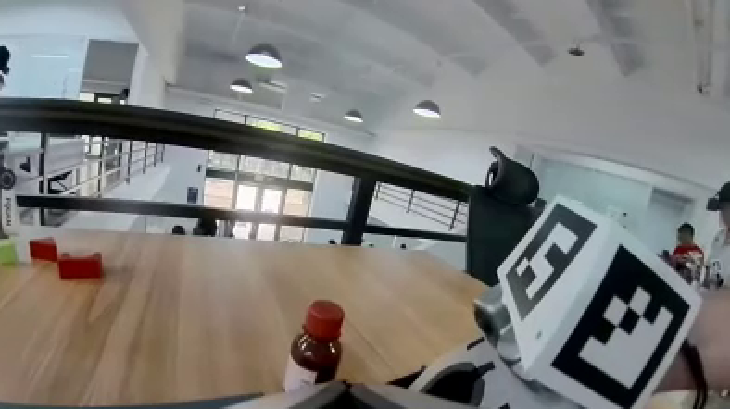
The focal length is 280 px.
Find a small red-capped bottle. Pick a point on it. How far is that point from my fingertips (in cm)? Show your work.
Where the fingertips would meet: pixel (356, 373), depth ~ 11.0 cm
Small red-capped bottle: pixel (319, 345), depth ~ 21.9 cm
Forward = object depth - fingertip depth = 21.9 - 11.0 = 10.9 cm
Right of the fingertips ~ -2.2 cm
Down from the fingertips ~ 2.8 cm
Distance = sqrt(forward**2 + right**2 + down**2) = sqrt(10.9**2 + (-2.2)**2 + 2.8**2) = 11.5 cm
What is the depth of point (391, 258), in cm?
77.2
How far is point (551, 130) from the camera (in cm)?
380.3
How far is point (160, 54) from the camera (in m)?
3.816
